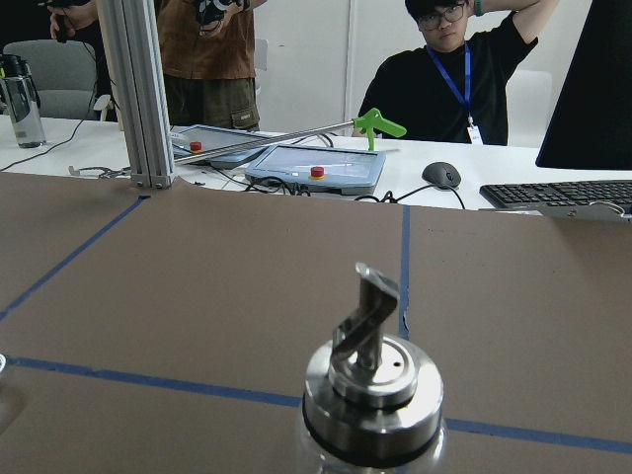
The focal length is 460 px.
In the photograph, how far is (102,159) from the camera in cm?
115.9

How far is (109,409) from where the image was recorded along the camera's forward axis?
357 millimetres

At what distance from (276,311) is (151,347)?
123mm

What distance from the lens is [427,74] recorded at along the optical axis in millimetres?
1464

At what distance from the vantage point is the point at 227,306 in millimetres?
475

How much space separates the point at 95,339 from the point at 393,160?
2.976ft

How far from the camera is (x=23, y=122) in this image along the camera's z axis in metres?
1.209

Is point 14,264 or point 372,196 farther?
point 372,196

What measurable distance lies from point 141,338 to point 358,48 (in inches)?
90.67

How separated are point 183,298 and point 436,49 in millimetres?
1296

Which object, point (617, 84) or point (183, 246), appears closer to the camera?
point (183, 246)

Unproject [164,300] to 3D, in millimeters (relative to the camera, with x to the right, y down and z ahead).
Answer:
(-161, 69, 482)

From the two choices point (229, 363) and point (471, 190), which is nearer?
point (229, 363)

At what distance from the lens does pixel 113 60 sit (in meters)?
0.643

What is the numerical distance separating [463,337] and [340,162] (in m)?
0.703

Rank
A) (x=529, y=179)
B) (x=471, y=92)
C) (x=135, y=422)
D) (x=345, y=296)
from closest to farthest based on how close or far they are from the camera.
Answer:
(x=135, y=422) → (x=345, y=296) → (x=529, y=179) → (x=471, y=92)

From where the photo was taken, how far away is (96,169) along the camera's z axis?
1.092 m

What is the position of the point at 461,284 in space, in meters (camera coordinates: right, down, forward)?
(0.163, 0.056, 0.516)

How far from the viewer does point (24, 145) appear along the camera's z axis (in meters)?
1.239

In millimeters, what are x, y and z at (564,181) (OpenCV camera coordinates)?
(572, -126, 1056)

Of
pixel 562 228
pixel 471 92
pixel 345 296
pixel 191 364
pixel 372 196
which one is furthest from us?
pixel 471 92

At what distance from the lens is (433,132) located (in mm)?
1467

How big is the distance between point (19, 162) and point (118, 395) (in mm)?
1013
